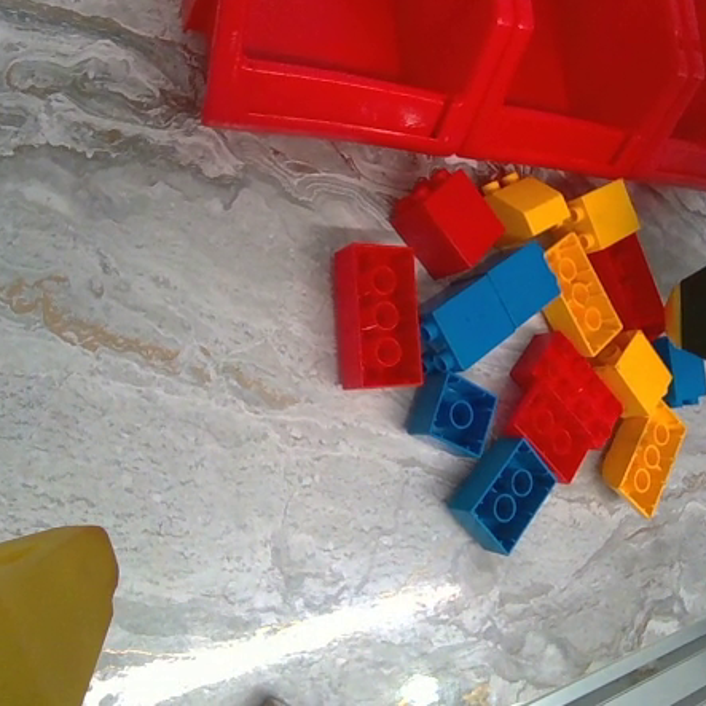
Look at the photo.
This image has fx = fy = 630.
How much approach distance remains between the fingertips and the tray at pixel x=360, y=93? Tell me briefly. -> 208 millimeters in the pointing direction.
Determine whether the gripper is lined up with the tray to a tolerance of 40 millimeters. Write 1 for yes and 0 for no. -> 0
